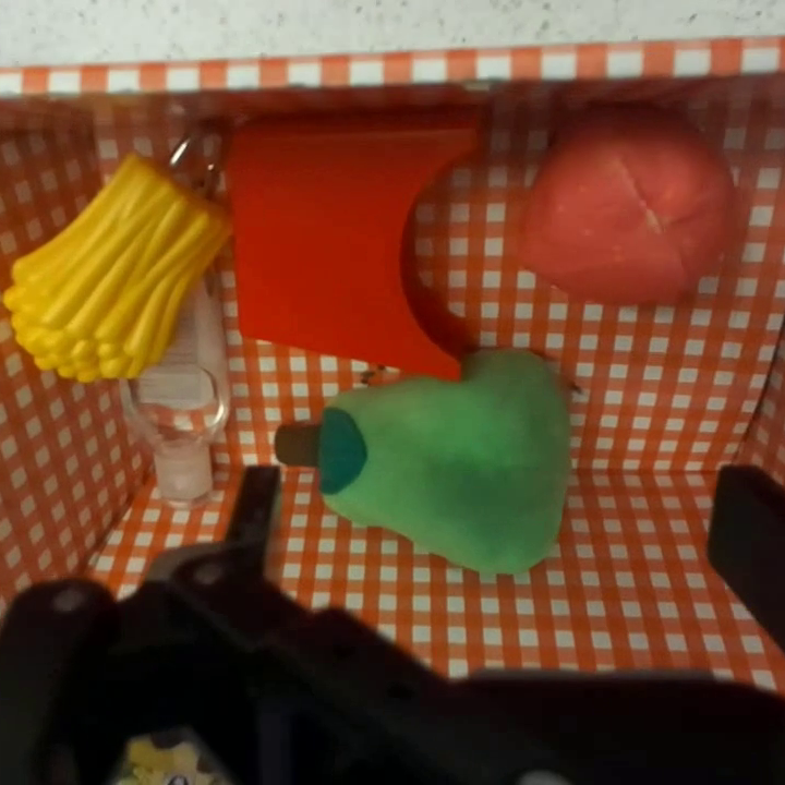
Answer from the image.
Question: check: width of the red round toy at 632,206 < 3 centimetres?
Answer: no

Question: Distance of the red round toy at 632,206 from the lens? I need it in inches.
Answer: 7.4 inches

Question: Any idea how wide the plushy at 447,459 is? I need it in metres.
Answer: 0.077 metres

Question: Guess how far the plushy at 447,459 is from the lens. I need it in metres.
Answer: 0.227 metres

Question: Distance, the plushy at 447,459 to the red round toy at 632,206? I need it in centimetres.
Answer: 8.3 centimetres

